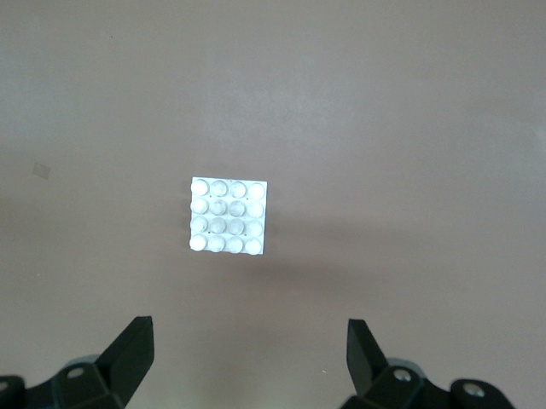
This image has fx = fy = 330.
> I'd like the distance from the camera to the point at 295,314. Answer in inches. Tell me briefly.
The camera sees the point at 295,314 at a depth of 23.2 in.
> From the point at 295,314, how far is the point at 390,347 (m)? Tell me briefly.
A string stretched from the point at 295,314 to the point at 390,347 would measure 0.179 m.
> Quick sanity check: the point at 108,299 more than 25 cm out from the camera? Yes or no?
yes
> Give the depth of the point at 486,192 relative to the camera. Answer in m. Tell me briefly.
Along the camera's viewing axis, the point at 486,192 is 0.547 m out.
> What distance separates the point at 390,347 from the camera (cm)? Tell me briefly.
Along the camera's viewing axis, the point at 390,347 is 58.6 cm out.
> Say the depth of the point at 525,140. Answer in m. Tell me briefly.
The point at 525,140 lies at roughly 0.533 m from the camera.
